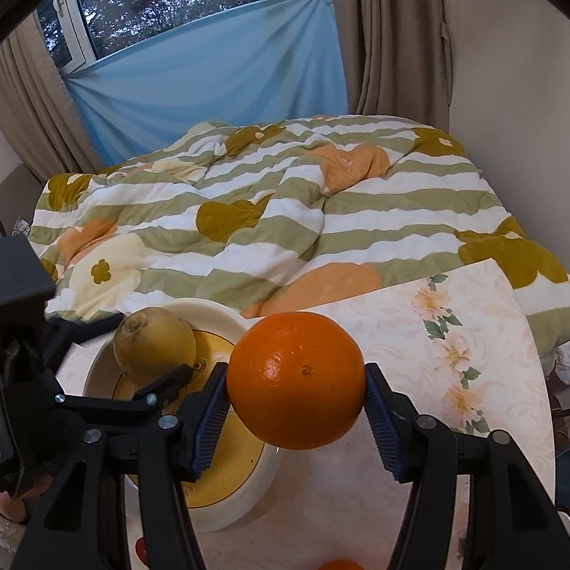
If you moved straight from the lens to each object at the same pace, which trip, to the pear near column 153, row 341 or the large orange near column 295, row 376, would be quicker?
A) the large orange
B) the pear
A
If the gripper traveled in a straight line from the camera to each object, which trip would be shorter, the large orange near column 295, row 376 or the pear near column 153, row 341?
A) the large orange
B) the pear
A
To wedge a folded napkin into the gap between the pear near column 153, row 341 and the large orange near column 295, row 376, which side of the large orange near column 295, row 376 should it go against, from the camera's view: right or left?
A) right
B) left
B
